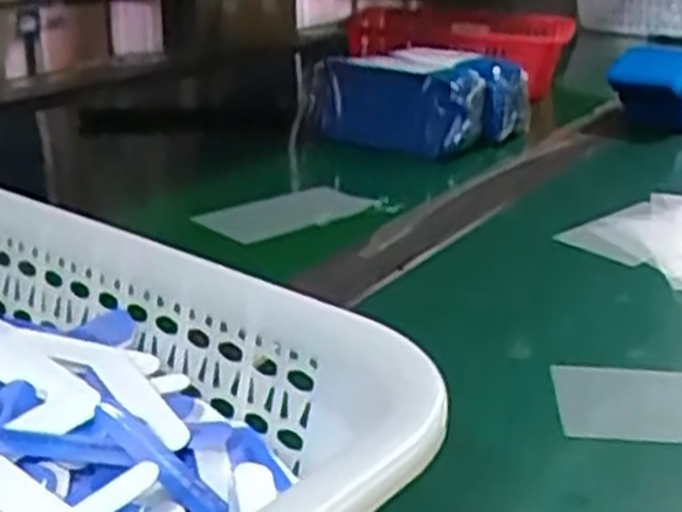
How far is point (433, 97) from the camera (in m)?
0.733
